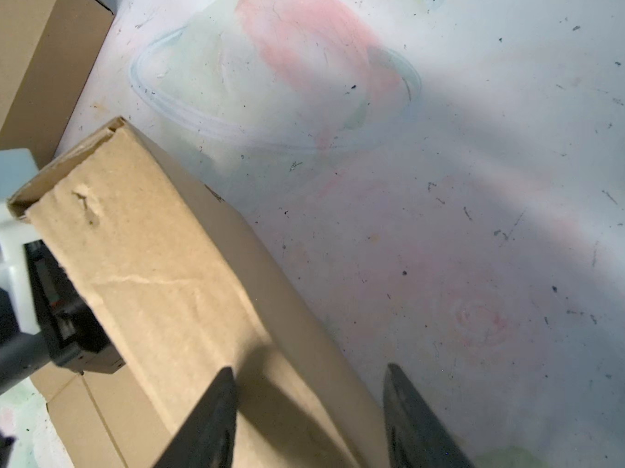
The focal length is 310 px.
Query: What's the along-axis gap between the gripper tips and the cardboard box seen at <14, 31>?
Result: About 0.260 m along the axis.
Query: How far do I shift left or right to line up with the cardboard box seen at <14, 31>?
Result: Estimate: 0.261 m left.
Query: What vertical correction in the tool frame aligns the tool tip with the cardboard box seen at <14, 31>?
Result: Nudge it 0.091 m up.
